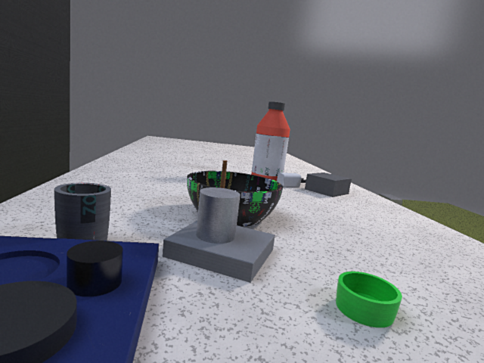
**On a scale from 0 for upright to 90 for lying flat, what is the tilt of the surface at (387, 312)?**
3°

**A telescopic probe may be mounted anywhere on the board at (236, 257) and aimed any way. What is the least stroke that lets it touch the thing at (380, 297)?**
57 mm

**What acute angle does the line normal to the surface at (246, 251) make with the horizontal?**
90°

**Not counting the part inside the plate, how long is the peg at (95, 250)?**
19 mm

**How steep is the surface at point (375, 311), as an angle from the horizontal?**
87°

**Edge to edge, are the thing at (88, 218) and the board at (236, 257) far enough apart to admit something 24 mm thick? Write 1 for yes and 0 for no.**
1

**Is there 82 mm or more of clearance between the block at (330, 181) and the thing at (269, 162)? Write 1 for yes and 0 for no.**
0

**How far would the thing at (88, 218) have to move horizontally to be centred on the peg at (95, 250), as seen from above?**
88 mm

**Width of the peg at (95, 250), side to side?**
27 mm

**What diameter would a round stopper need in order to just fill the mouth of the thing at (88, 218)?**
31 mm

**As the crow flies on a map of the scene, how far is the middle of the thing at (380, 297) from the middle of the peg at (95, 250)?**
165 mm

